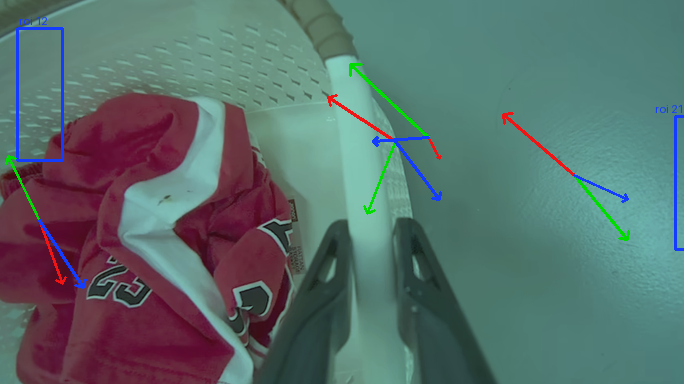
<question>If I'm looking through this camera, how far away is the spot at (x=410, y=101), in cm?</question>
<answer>~23.8 centimeters</answer>
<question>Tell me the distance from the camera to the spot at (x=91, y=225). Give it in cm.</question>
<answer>~21.7 centimeters</answer>
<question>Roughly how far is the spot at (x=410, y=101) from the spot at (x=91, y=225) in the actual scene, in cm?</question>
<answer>~19.1 centimeters</answer>
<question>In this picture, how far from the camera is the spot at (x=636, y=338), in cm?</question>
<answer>~19.8 centimeters</answer>
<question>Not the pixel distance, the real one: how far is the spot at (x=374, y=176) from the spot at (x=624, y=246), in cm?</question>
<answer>~17.4 centimeters</answer>
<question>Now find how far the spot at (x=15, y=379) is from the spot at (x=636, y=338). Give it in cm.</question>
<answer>~34.6 centimeters</answer>
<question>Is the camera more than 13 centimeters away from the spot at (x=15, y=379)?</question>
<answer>yes</answer>
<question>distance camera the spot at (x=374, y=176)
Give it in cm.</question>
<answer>~9.8 centimeters</answer>
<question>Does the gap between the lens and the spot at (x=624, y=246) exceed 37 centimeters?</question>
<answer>no</answer>
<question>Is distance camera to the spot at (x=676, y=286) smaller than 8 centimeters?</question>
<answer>no</answer>
